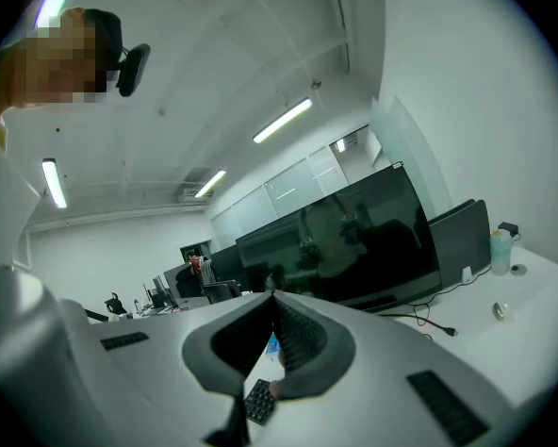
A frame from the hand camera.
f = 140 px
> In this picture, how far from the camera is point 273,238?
Its depth is about 47.2 centimetres.
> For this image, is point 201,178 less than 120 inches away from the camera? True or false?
false
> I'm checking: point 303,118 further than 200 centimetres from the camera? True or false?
true
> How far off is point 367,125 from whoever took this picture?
Approximately 216.4 centimetres.
